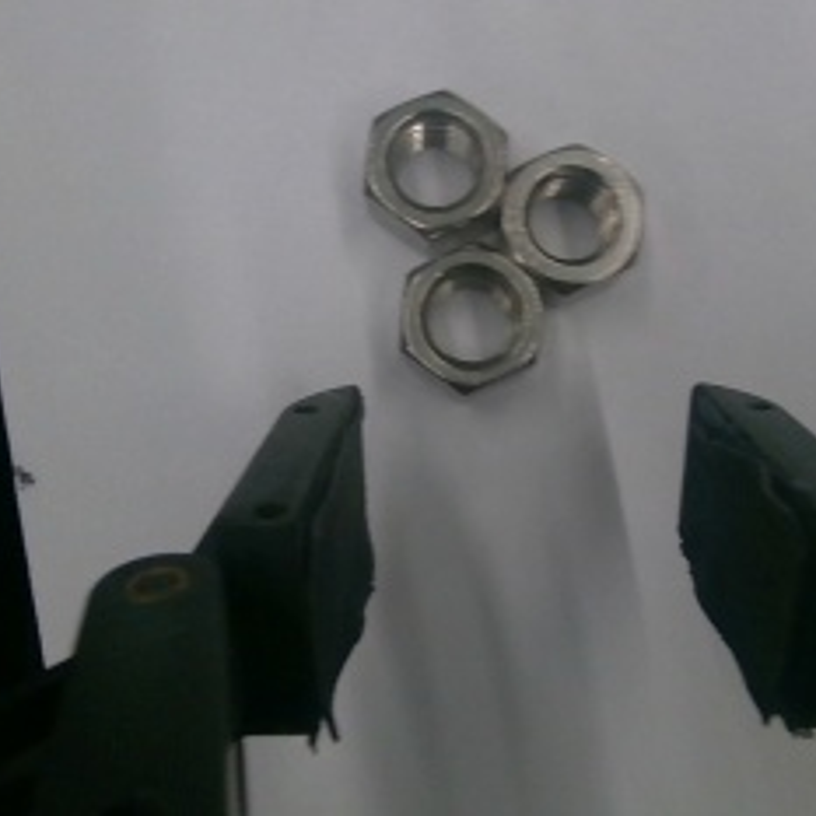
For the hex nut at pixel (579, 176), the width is 22 millimetres.
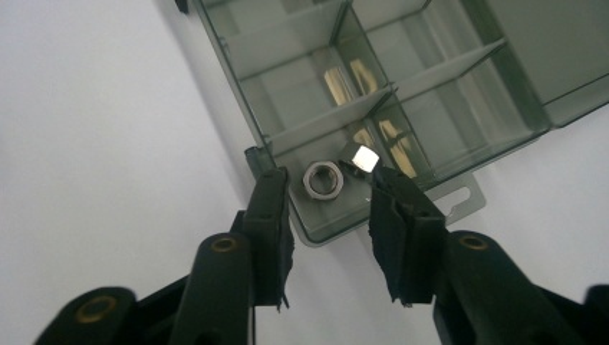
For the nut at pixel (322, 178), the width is 21 millimetres.
